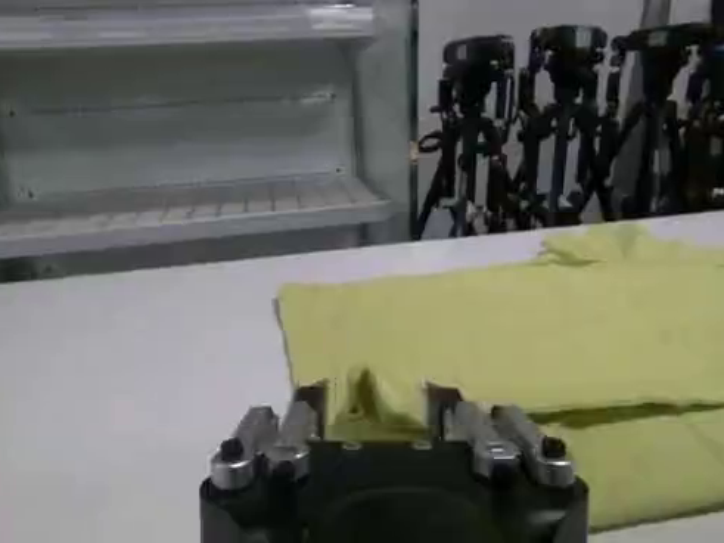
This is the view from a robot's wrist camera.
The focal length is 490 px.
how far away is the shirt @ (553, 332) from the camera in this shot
0.37m
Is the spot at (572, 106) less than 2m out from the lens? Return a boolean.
true
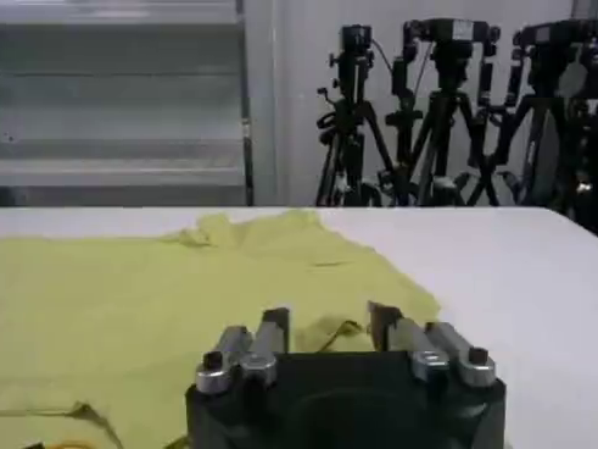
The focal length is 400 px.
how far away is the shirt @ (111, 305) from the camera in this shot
0.33m
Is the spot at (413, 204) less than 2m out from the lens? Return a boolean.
true
